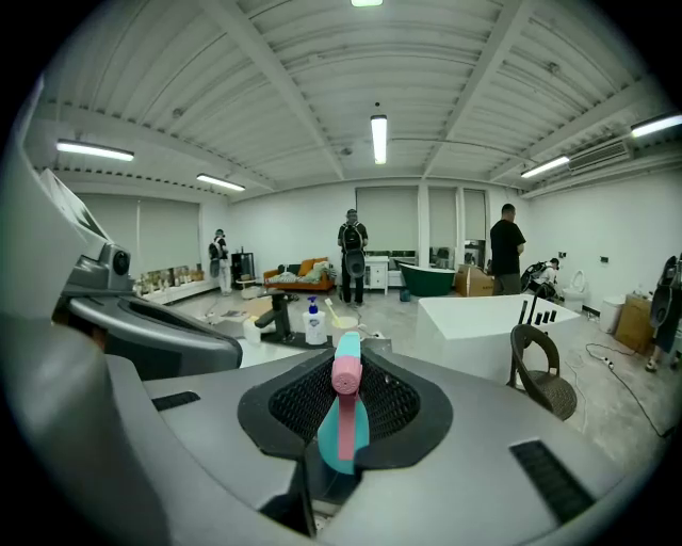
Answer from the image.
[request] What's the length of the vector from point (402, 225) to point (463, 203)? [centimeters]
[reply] 156.9 centimeters
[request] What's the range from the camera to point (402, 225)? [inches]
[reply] 142.1 inches
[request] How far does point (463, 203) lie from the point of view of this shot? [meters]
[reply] 3.107 meters
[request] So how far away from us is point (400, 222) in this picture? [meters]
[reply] 3.604 meters
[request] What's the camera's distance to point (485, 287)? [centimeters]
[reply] 249.1 centimeters
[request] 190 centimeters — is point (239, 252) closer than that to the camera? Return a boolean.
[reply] False
